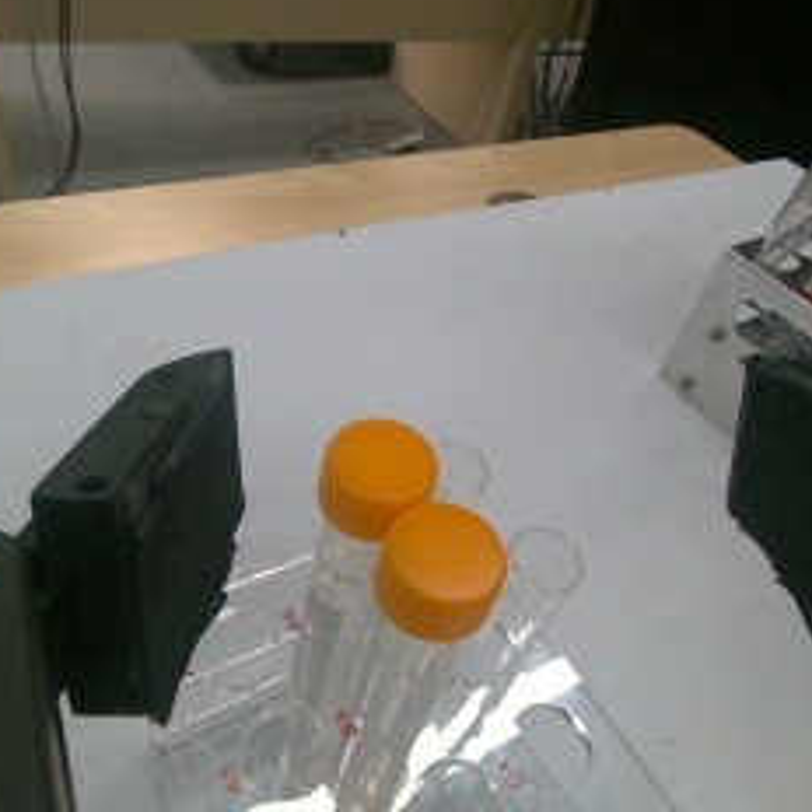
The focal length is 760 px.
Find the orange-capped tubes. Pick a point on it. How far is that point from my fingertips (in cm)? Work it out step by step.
Where the fingertips would meet: pixel (476, 405), depth ≈ 11.2 cm
Orange-capped tubes: pixel (404, 579), depth ≈ 11.8 cm
Forward = object depth - fingertip depth = 11.8 - 11.2 = 0.6 cm
Right of the fingertips ≈ -1.1 cm
Down from the fingertips ≈ 2.7 cm
Straight-line distance = √(forward² + right² + down²) = √(0.6² + (-1.1)² + 2.7²) = 3.0 cm
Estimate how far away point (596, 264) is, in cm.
43.3
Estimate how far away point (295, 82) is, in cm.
221.9
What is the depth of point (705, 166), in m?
0.62
